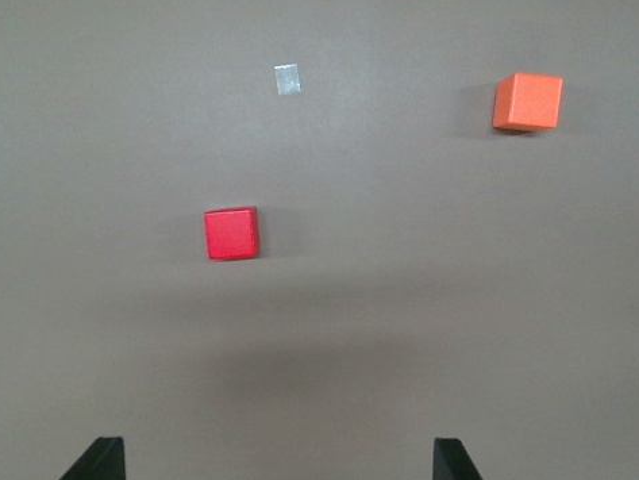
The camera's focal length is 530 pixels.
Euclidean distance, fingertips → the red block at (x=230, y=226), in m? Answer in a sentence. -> The distance separating the red block at (x=230, y=226) from the fingertips is 0.380 m.
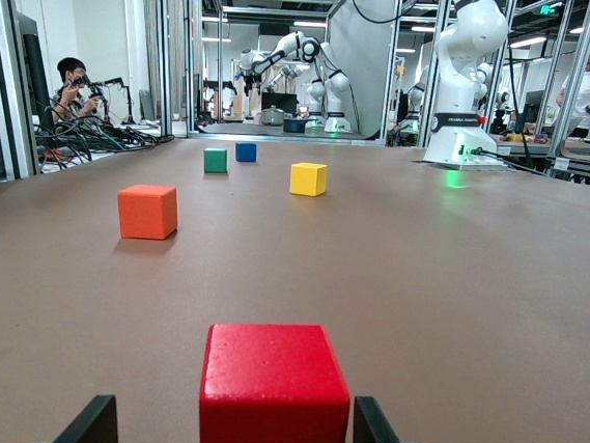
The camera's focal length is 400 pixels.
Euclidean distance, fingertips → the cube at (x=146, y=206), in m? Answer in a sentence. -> The distance separating the cube at (x=146, y=206) from the fingertips is 0.296 m.
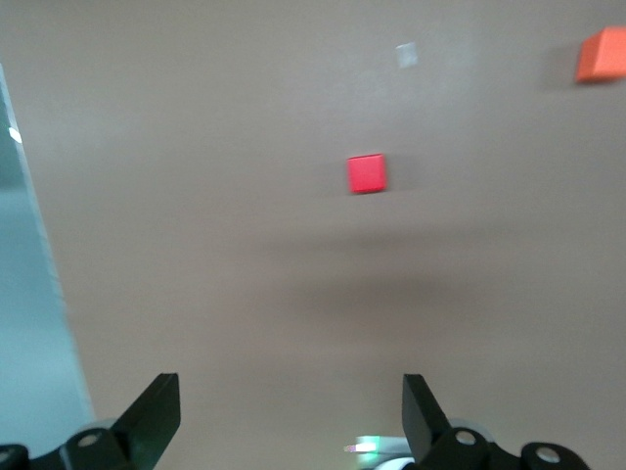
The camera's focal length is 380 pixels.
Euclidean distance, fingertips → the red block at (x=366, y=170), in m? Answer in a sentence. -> The distance separating the red block at (x=366, y=170) from the fingertips is 0.406 m.
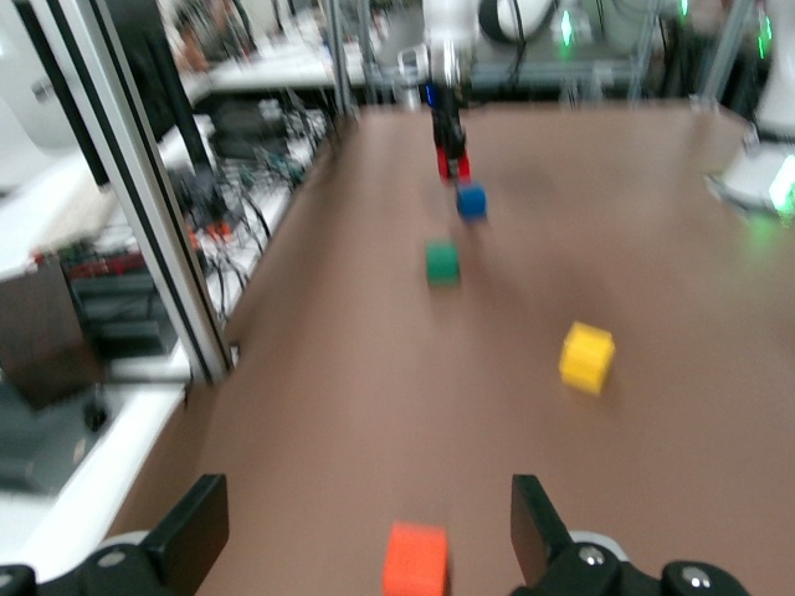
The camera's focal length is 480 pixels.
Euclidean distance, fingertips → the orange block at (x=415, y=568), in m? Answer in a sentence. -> The distance separating the orange block at (x=415, y=568) from the fingertips is 0.282 m.
